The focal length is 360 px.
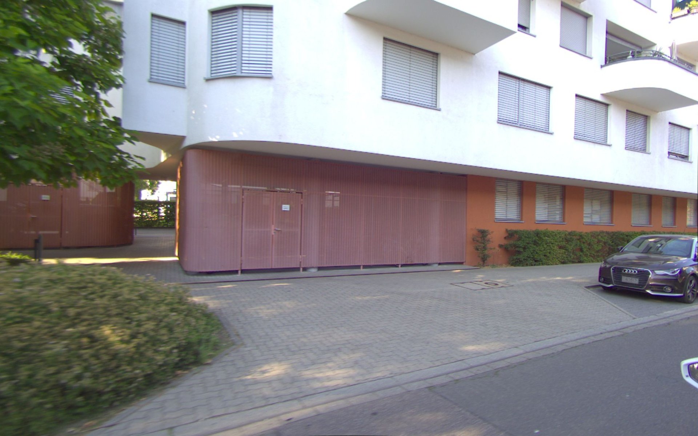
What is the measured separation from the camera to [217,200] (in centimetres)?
883

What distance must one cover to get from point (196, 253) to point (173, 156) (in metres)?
3.47

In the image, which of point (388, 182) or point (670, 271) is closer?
point (670, 271)

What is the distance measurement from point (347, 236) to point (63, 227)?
1010 cm

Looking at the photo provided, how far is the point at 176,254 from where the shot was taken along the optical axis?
10.0 meters

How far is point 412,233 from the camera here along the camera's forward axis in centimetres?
1165

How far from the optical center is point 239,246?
30.0 feet

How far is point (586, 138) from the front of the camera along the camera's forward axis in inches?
527

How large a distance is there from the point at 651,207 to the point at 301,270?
63.1ft

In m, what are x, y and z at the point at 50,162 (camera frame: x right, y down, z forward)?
(-5.43, -1.01, 6.46)

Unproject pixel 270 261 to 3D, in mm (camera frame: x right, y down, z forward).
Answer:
(-2151, 1036, 9512)

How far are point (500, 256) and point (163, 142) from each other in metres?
11.9

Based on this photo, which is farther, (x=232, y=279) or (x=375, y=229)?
(x=375, y=229)

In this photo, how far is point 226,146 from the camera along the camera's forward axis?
8.85m

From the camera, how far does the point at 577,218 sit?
51.7 ft

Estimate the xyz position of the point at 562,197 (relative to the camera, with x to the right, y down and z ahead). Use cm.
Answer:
(900, -93, 1524)

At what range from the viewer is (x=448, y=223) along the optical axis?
12.4 metres

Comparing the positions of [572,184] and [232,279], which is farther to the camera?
[572,184]

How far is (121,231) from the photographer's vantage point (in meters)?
13.8

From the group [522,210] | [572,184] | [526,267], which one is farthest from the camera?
[572,184]

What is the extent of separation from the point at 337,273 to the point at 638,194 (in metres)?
17.5

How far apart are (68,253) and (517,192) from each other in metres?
15.9

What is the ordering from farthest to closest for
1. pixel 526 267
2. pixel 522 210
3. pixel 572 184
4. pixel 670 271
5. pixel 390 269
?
pixel 572 184, pixel 522 210, pixel 526 267, pixel 390 269, pixel 670 271
